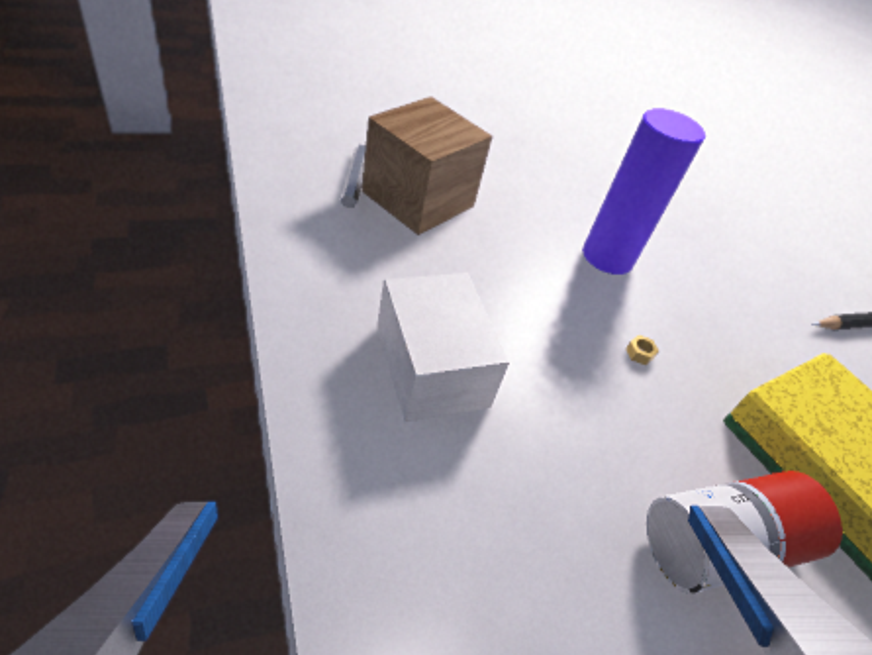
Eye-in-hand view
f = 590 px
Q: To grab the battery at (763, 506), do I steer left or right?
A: Right, I think.
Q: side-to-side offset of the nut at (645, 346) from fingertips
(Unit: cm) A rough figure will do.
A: Just about 10 centimeters to the right.
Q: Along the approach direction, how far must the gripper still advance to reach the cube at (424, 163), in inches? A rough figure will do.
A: Looks like 8 inches.
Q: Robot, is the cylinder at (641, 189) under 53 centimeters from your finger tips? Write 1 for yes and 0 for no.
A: 1
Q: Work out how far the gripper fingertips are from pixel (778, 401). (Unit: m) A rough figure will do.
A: The fingertips are 0.19 meters from pixel (778, 401).
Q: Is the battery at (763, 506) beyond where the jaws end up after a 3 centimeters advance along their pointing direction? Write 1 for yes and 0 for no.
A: 1
